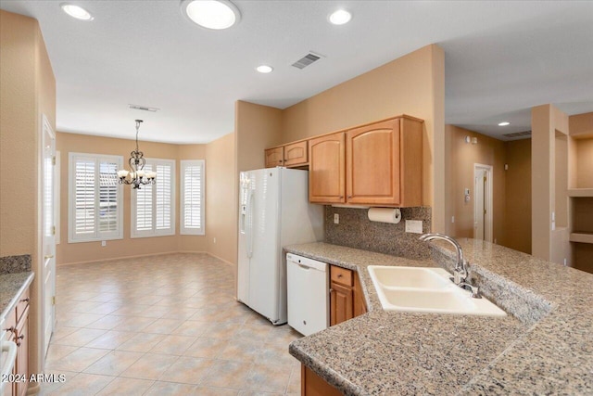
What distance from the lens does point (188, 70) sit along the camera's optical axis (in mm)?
3035

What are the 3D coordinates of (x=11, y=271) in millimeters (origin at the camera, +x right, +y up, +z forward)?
(-1988, -511, 2027)

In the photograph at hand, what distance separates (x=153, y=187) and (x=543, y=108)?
7.53 meters

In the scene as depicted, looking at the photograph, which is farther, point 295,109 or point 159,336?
point 295,109

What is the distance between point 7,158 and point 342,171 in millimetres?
2623

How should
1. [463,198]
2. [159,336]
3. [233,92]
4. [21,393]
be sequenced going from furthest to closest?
[463,198] > [233,92] > [159,336] > [21,393]

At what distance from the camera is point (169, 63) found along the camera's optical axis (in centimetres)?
288

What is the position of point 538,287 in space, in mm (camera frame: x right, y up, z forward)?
(1028, -381, 1233)

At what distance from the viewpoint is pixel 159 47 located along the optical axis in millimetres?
2564

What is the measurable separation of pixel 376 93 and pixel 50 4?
8.88ft

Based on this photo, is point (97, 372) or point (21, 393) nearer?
point (21, 393)

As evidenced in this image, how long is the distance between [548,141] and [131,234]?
7.88 metres

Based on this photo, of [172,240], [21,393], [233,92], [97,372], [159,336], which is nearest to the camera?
[21,393]

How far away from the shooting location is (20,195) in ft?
6.78

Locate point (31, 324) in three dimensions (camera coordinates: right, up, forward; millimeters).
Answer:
(-1921, -912, 2104)

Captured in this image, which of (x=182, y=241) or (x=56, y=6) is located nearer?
(x=56, y=6)

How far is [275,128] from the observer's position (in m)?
4.37

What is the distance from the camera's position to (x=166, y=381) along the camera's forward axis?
2.29 m

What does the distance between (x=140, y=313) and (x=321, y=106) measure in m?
3.44

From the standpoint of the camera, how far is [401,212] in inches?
109

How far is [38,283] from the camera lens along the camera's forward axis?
7.05 ft

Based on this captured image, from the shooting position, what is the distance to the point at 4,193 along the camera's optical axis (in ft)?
6.61

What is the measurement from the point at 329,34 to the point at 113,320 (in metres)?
3.80
